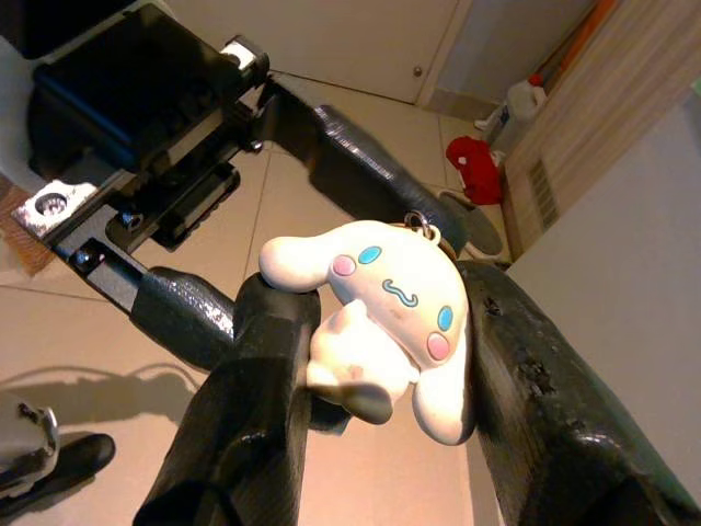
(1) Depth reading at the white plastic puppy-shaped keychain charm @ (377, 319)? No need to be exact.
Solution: 8 centimeters
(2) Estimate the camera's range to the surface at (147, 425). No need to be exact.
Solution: 81 centimeters
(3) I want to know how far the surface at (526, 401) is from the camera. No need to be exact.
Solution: 6 centimeters
